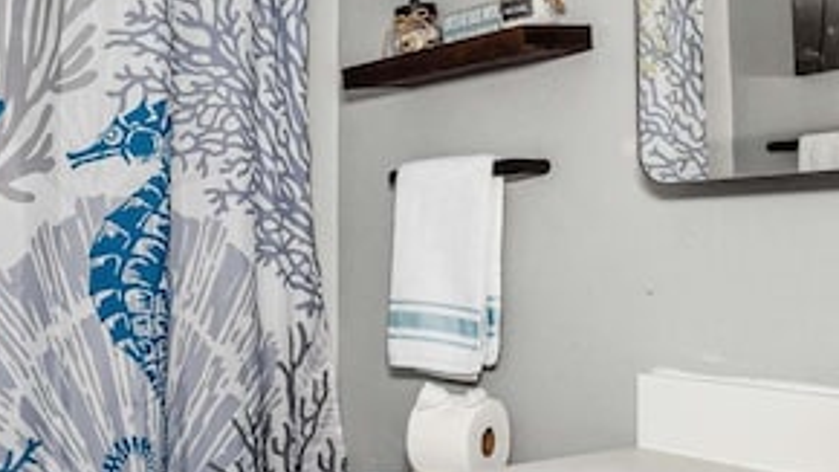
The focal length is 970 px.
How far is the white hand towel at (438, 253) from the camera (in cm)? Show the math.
Edges: (446, 157), (442, 379)
Physical span: about 38.7 cm
Span in the image = sqrt((446 - 442)^2 + (379 - 157)^2) = 222 px
Depth = focal length * physical span / span in the image = 970 * 38.7 / 222 = 169.1 cm
